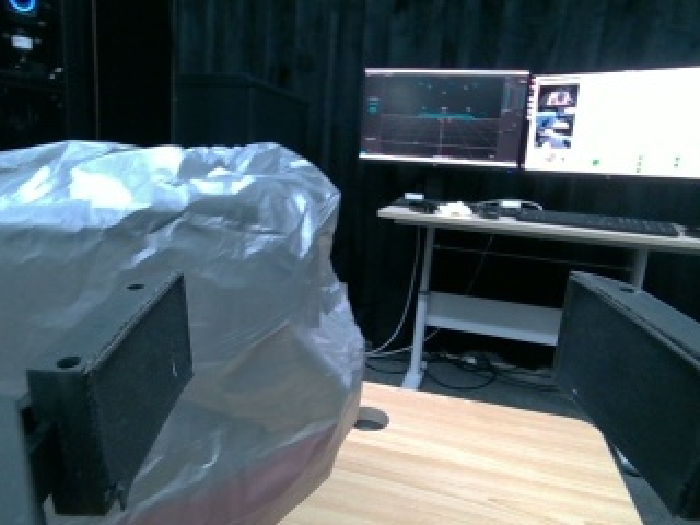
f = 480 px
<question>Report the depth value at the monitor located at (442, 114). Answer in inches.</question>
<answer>That's 69.8 inches.</answer>
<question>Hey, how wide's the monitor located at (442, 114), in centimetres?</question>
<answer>Looks like 33.2 centimetres.</answer>
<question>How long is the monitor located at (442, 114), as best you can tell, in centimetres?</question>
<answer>I'd say 59.3 centimetres.</answer>
